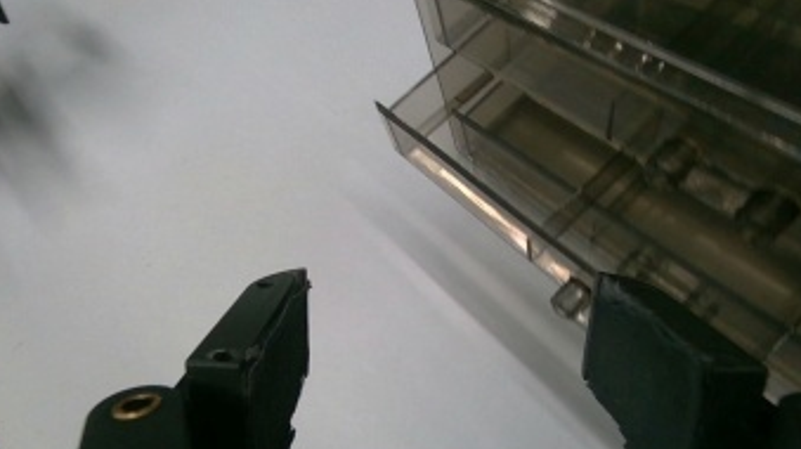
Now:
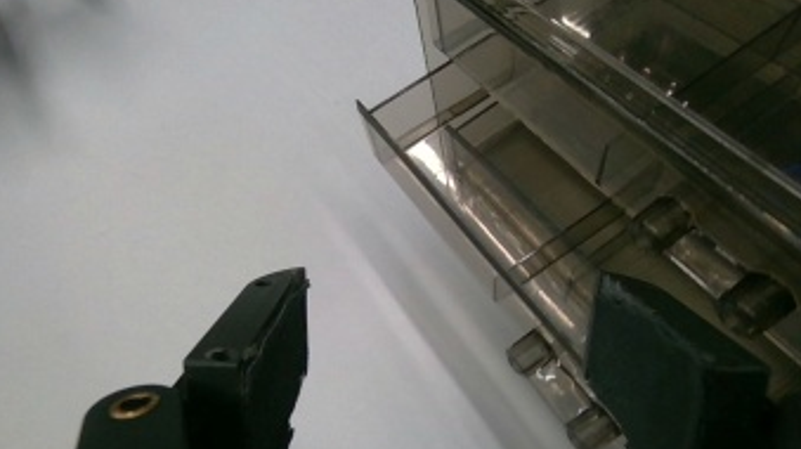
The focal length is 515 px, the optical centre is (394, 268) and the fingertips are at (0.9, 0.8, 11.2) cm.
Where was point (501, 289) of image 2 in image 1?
[535, 249]
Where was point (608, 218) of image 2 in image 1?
[620, 170]
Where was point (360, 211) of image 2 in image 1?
[385, 204]
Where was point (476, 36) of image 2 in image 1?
[475, 25]
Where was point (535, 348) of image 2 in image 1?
[575, 294]
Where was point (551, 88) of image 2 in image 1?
[552, 60]
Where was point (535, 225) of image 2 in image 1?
[551, 189]
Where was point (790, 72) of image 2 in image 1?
[764, 12]
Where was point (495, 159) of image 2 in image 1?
[504, 135]
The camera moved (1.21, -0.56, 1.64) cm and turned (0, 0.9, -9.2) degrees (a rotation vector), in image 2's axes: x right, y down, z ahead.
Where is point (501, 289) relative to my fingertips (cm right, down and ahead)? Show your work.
In image 1: (535, 249)
Lens distortion: small
Without the rotation = (535, 249) rotated by (0, -0.9, 9.2) degrees = (528, 271)
Parallax in x = 528 - 501 = 27 px
Pixels from centre = 528 - 394 = 134 px
Depth = (focal length * move right - pixels from centre * move ahead) / parallax = (515 * 1.21 - 134 * 1.64) / 27 = (623.15 - 219.76) / 27 = 403.39 / 27 = 14.9 cm
Right of the camera = (x - centre x) * depth / focal length = (501 - 394) * 14.9 / 515 = 3.1 cm
Down from the camera = (y - centre y) * depth / focal length = (289 - 268) * 14.9 / 515 = 0.6 cm
From the fingertips = (right, down, depth) - fingertips = (3.1, 0.6, 14.9) - (0.9, 0.8, 11.2) = (2.2, -0.2, 3.7) cm
Between the fingers? no
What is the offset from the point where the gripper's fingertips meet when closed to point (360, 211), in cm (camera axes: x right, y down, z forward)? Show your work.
In image 1: (385, 204)
Lens distortion: small
Without the rotation = (385, 204) rotated by (0, -0.9, 9.2) degrees = (387, 203)
Parallax in x = 387 - 360 = 27 px
Pixels from centre = 387 - 394 = -7 px
Depth = (focal length * move right - pixels from centre * move ahead) / parallax = (515 * 1.21 - (-7) * 1.64) / 27 = (623.15 - (-11.48)) / 27 = 634.63 / 27 = 23.5 cm
Right of the camera = (x - centre x) * depth / focal length = (360 - 394) * 23.5 / 515 = -1.6 cm
Down from the camera = (y - centre y) * depth / focal length = (211 - 268) * 23.5 / 515 = -2.6 cm
From the fingertips = (right, down, depth) - fingertips = (-1.6, -2.6, 23.5) - (0.9, 0.8, 11.2) = (-2.5, -3.4, 12.3) cm
Between the fingers? no
